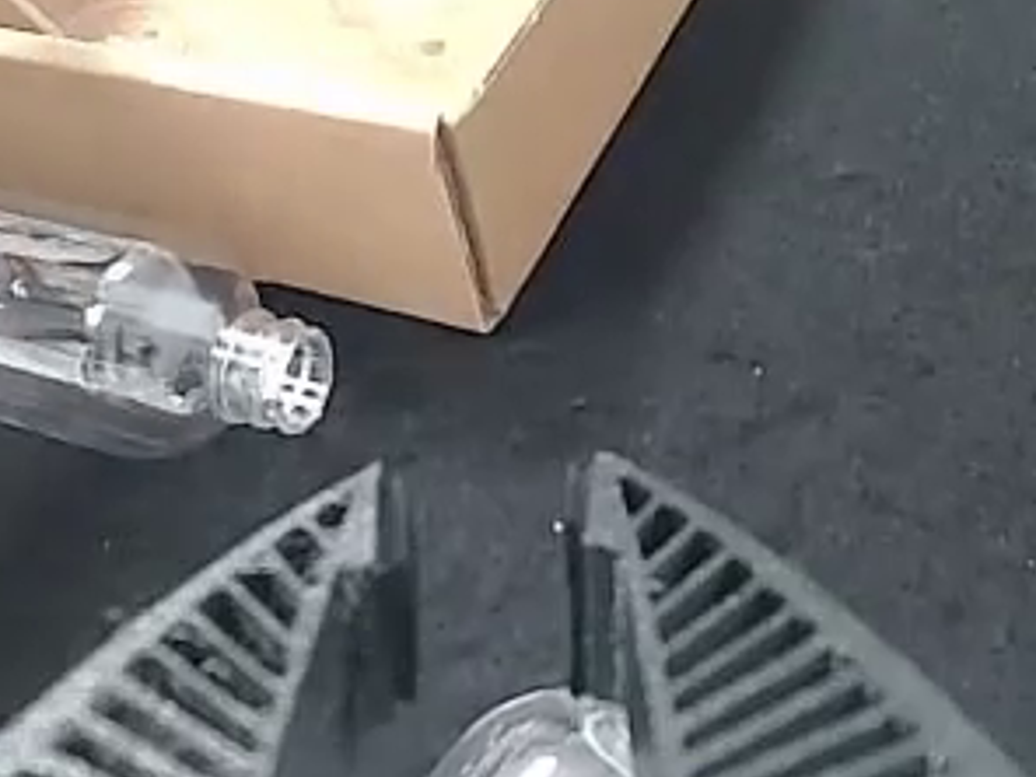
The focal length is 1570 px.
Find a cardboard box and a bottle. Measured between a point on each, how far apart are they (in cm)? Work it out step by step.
Cardboard box: at (306, 159), depth ≈ 26.3 cm
Bottle: at (40, 323), depth ≈ 26.4 cm
Gap across the image ≈ 5.2 cm
Depth gap = 26.4 - 26.3 = 0.1 cm
Distance = √(gap across the image² + depth gap²) = √(5.2² + 0.1²) = 5.2 cm
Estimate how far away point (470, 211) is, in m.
0.255
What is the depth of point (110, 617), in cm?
24.9
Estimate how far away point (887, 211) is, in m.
0.283
